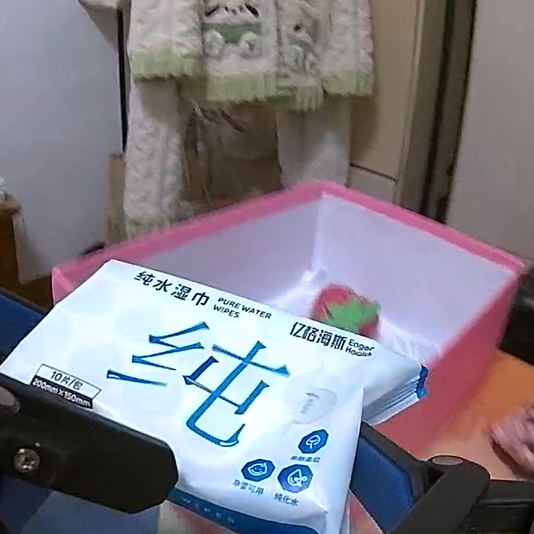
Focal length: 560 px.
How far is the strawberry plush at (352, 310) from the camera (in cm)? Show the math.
Real size ~ 5.5 cm
Opposite edges: (317, 298), (378, 320)
Apparent size = sqrt((378 - 317)**2 + (320 - 298)**2) = 65 px
Distance = focal length * real size / apparent size = 560 * 5.5 / 65 = 47.4 cm
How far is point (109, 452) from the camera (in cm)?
11.0
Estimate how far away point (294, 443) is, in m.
0.129
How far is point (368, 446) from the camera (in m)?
0.121
